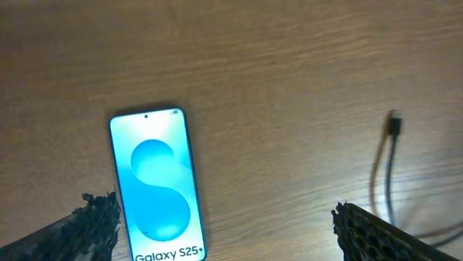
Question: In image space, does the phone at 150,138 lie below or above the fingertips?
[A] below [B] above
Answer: B

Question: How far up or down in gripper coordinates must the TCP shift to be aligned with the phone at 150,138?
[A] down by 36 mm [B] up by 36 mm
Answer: A

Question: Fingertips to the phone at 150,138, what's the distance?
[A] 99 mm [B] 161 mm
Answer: B

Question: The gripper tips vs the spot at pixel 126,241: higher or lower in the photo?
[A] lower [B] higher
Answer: B

